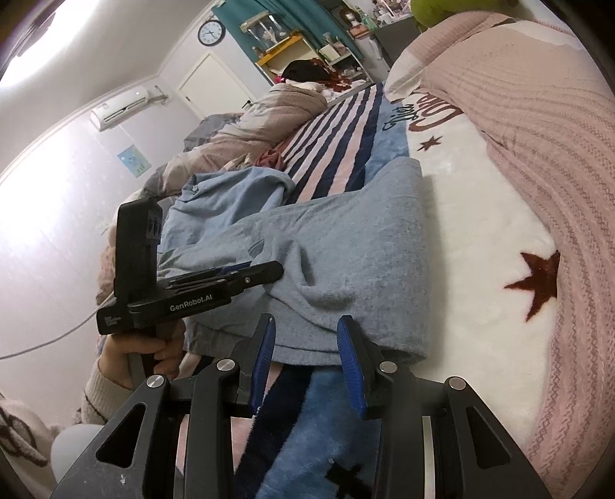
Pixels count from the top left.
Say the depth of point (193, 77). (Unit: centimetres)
235.9 centimetres
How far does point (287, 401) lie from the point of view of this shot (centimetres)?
14.4 centimetres
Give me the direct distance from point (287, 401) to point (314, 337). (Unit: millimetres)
51 millimetres
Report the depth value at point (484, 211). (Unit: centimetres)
14.1 centimetres
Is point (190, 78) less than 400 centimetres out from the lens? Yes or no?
Yes
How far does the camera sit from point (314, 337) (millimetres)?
154 millimetres
